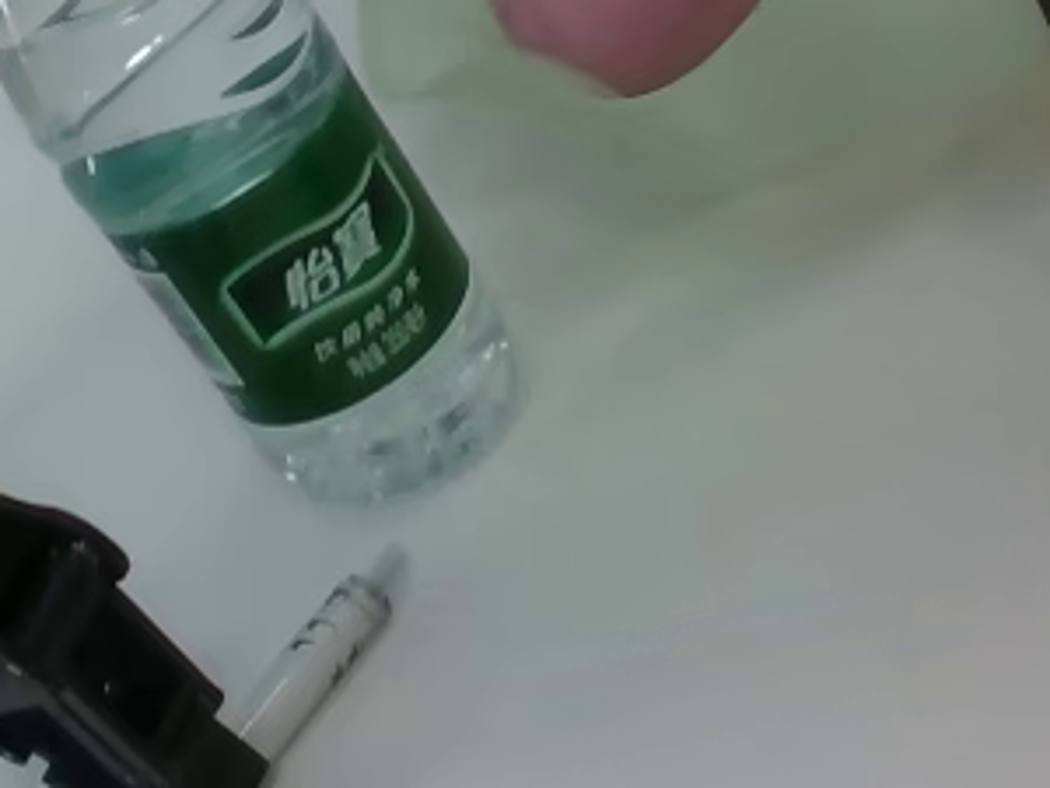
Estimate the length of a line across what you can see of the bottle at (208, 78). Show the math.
Actual size ~ 5.7 cm
Edge pixels: (61, 169), (314, 13)
Size in the image = sqrt((314 - 61)**2 + (169 - 13)**2) = 297 px
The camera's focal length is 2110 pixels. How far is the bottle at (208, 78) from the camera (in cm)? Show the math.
Depth = focal length * actual size / size in the image = 2110 * 5.7 / 297 = 40.5 cm
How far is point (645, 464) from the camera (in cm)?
40.9
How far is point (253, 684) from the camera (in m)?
0.417
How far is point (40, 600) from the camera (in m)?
0.334
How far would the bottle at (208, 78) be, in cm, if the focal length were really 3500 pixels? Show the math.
Depth = focal length * actual size / size in the image = 3500 * 5.7 / 297 = 67.2 cm
